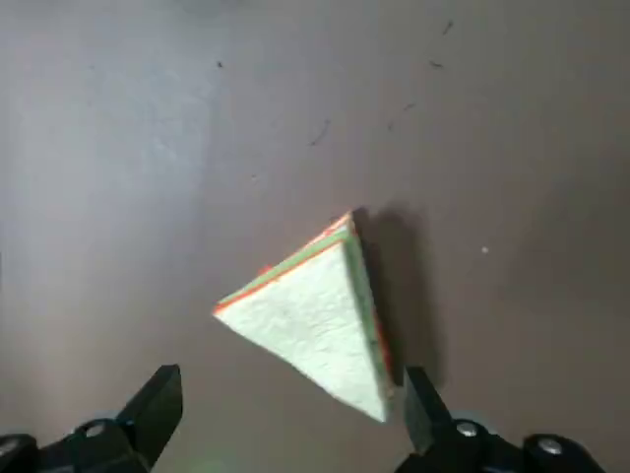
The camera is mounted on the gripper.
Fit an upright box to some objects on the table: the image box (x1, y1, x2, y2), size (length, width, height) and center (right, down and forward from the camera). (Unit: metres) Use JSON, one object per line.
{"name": "white triangular toy sandwich", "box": [215, 213, 391, 422], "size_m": [0.128, 0.109, 0.051], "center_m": [0.015, 0.067, 0.276]}

